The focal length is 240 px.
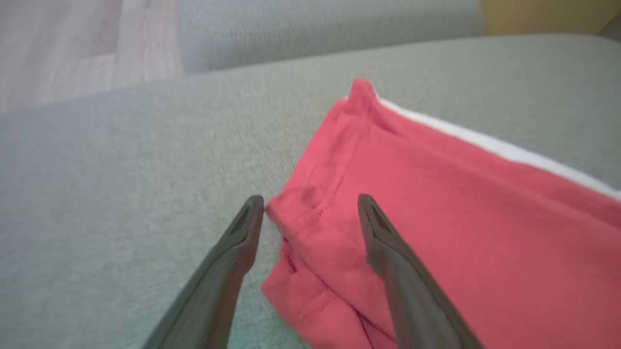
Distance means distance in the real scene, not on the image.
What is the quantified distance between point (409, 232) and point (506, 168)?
76 millimetres

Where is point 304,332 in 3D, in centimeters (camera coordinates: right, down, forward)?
(-0.3, 6.2, 9.8)

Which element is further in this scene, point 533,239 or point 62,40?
point 62,40

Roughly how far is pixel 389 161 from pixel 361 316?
8.5cm

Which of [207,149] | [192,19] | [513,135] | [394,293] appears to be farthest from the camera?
[192,19]

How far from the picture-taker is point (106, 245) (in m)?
0.119

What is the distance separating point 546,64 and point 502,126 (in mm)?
162

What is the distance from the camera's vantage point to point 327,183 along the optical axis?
0.444 feet

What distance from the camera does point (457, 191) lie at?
13.0 centimetres

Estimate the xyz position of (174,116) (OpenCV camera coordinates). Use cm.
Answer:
(-10.1, -5.1, 17.4)

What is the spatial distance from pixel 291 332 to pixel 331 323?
2.2 centimetres

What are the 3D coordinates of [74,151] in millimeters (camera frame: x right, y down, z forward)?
(-159, -22, 152)

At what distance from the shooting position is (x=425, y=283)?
6.4 cm

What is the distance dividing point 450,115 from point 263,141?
0.150 meters

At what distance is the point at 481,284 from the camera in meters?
0.107

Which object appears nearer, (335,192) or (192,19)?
(335,192)

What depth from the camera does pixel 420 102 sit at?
195 mm

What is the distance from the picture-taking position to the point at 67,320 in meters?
0.101

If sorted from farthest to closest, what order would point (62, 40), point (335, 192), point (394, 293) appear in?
point (62, 40) > point (335, 192) > point (394, 293)

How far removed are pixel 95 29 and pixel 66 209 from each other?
1.162 m

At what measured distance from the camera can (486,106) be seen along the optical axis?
0.648 ft

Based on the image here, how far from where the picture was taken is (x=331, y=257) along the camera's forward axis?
4.19 inches

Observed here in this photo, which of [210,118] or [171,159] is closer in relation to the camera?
[171,159]
